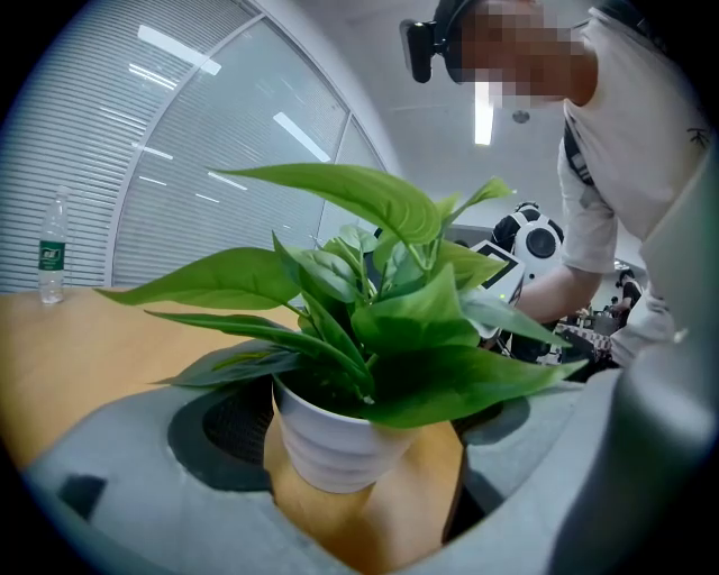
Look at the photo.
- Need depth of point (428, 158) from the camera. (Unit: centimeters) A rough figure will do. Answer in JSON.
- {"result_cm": 250}
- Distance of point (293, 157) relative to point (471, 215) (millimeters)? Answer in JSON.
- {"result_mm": 2886}
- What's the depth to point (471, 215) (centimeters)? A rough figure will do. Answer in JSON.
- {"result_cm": 253}
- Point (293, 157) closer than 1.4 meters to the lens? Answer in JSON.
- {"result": true}
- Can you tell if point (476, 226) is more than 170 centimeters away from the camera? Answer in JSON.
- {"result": true}
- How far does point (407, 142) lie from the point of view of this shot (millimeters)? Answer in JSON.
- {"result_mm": 2424}
